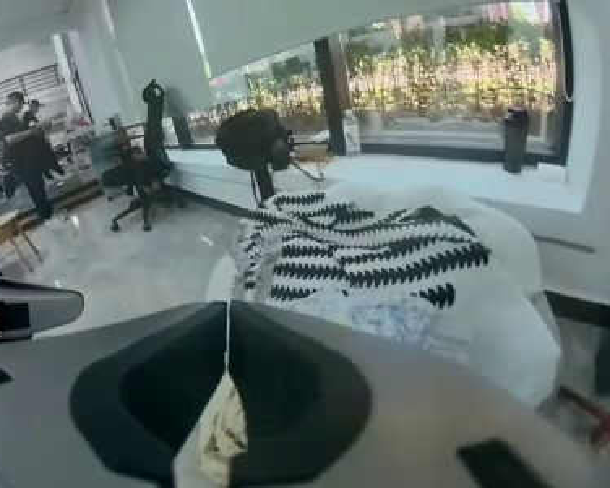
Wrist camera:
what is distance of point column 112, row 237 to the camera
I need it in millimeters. In camera coordinates, point column 112, row 237 has a depth of 1536 millimeters.
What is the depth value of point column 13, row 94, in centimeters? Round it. The estimated depth of point column 13, row 94 from the camera is 102 centimeters.
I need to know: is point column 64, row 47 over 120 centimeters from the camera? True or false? true
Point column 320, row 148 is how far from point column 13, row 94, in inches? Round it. Measured in 3D, the distance from point column 13, row 94 to point column 320, row 148 is 122 inches.
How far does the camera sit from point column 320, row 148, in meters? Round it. In this image, the depth of point column 320, row 148 is roughly 1.14 meters.
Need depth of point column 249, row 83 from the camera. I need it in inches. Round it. The camera is separated from point column 249, row 83 by 50 inches.
